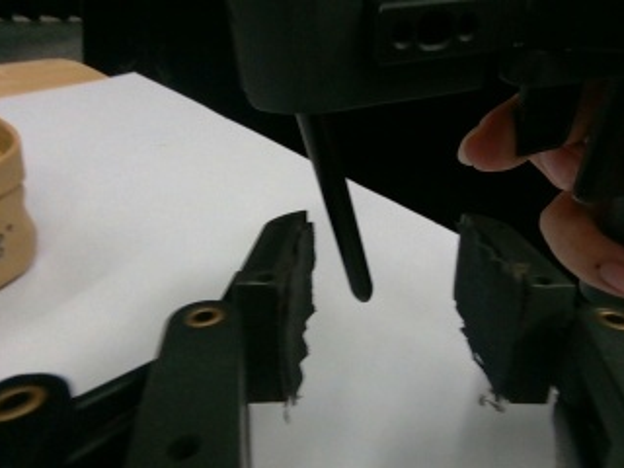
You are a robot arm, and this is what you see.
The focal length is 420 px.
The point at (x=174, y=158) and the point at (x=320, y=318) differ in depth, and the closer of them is the point at (x=320, y=318).
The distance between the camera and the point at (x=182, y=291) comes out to two hundred sixty-eight millimetres.
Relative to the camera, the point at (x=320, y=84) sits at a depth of sixty-four millimetres.
